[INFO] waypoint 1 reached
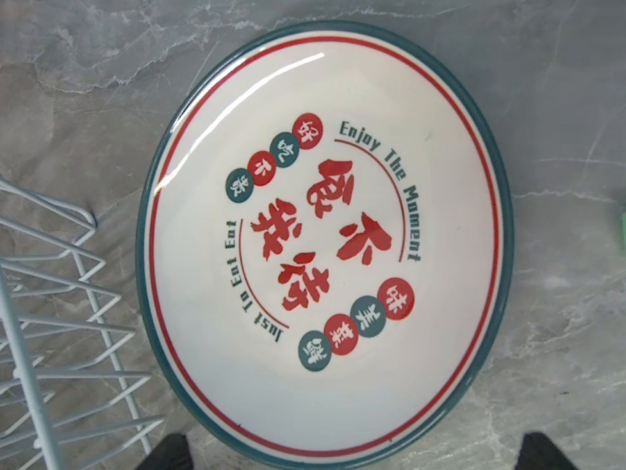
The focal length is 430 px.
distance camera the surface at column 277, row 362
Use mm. The surface at column 277, row 362 sits about 229 millimetres away.
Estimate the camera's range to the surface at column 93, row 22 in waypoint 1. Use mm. It's 353 millimetres away.
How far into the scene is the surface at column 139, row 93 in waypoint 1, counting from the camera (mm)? Roughly 325 millimetres from the viewpoint.
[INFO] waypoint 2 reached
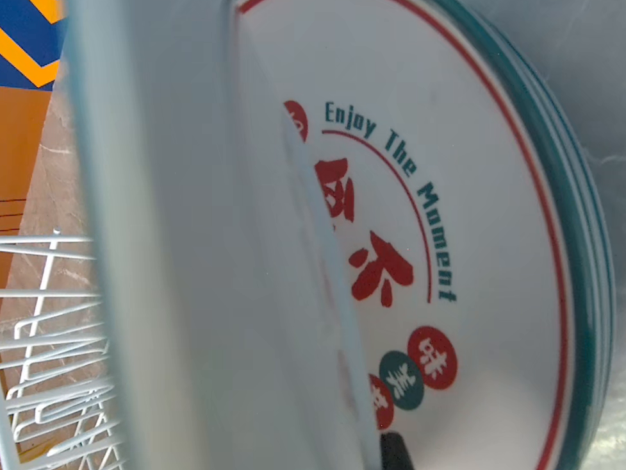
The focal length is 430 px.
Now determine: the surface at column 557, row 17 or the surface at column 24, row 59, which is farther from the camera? The surface at column 24, row 59 is further away.
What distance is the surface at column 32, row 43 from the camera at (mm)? 457 millimetres or so.
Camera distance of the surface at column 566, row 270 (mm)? Its depth is about 86 millimetres.
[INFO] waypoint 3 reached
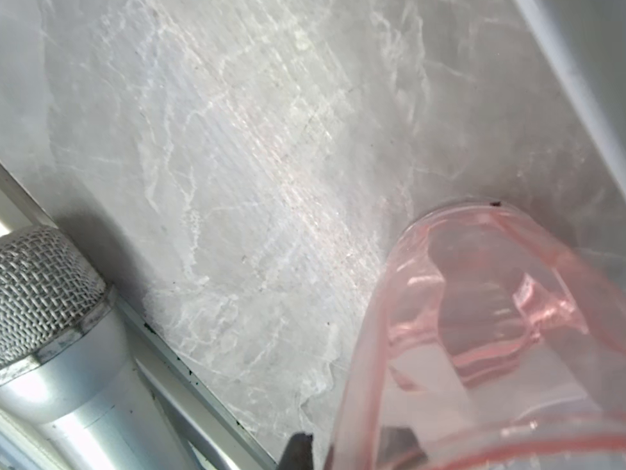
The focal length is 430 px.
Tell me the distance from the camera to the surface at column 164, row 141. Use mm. The depth is 150 millimetres.
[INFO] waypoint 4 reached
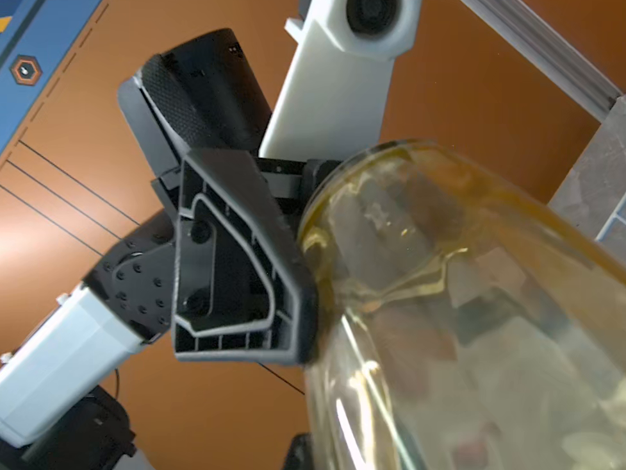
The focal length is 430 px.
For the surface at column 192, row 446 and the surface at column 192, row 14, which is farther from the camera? My answer is the surface at column 192, row 446.
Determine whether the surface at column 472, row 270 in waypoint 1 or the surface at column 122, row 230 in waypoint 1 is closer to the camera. The surface at column 472, row 270 in waypoint 1 is closer.
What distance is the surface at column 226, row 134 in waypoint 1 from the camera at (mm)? 247 millimetres or so.
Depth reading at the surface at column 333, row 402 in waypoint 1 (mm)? Its depth is about 211 millimetres.
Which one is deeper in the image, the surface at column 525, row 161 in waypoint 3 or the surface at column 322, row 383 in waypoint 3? The surface at column 322, row 383 in waypoint 3 is further away.
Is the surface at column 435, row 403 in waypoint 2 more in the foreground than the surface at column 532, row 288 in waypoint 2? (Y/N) N
